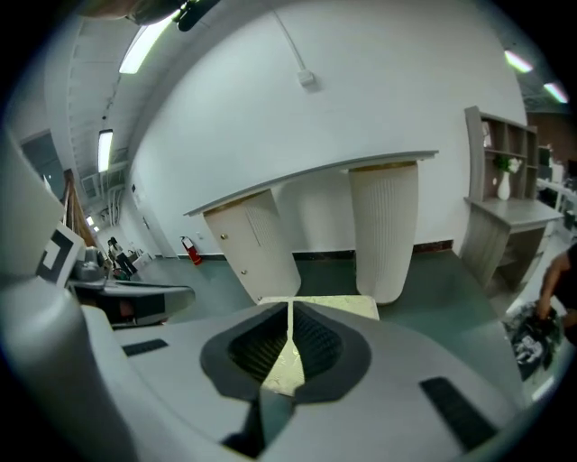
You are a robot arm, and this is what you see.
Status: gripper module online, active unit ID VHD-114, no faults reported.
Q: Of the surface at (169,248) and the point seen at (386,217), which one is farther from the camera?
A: surface at (169,248)
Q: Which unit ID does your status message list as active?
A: VHD-114
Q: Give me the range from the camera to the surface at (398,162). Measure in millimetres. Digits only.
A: 328
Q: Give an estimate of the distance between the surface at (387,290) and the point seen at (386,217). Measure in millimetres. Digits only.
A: 393
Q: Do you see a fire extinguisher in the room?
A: Yes, by the wall.
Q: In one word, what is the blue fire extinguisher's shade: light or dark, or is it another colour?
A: Red
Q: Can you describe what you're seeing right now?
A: A wide fisheye view of an indoor room with a green floor, white walls, a long counter on pale supports, a shelving desk on the right, and a gripper in the foreground.
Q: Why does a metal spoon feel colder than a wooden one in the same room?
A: Metal conducts heat away from your hand faster than wood does.
